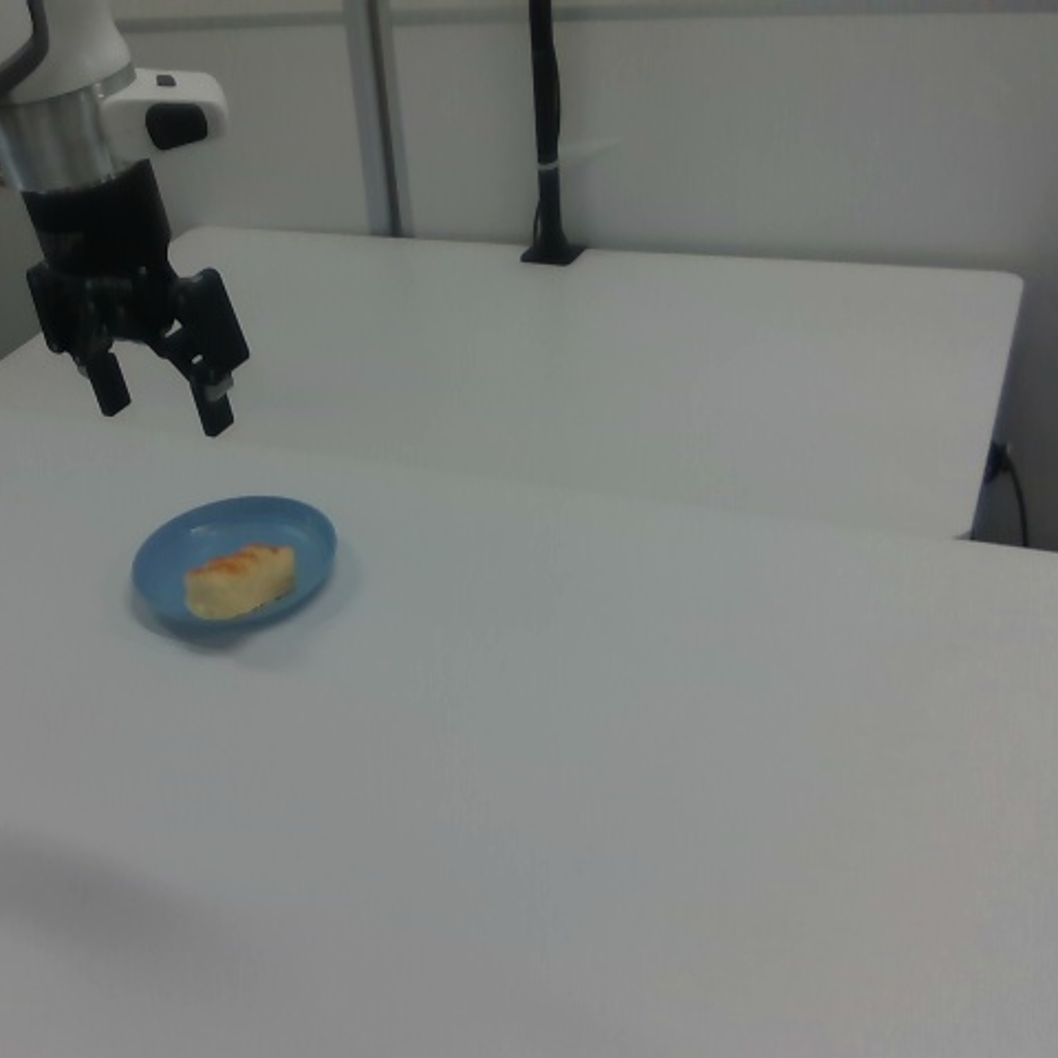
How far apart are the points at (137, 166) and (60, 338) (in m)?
0.13
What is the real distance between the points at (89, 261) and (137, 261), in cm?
2.7
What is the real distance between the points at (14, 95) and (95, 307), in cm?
13.9
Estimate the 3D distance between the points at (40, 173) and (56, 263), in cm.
6.0
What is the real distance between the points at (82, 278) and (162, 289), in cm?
4.5
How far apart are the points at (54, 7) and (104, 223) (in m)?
0.12
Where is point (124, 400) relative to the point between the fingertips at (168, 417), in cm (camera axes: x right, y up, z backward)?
-3.3, 1.4, -2.6
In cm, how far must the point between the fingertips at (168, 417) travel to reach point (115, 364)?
5.3
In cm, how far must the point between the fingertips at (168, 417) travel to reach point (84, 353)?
6.6
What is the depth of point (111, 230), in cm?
74.6
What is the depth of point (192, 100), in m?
0.72
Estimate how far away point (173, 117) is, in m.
0.72
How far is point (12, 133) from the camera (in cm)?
71.2
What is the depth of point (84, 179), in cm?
73.6
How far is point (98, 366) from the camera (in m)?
0.85
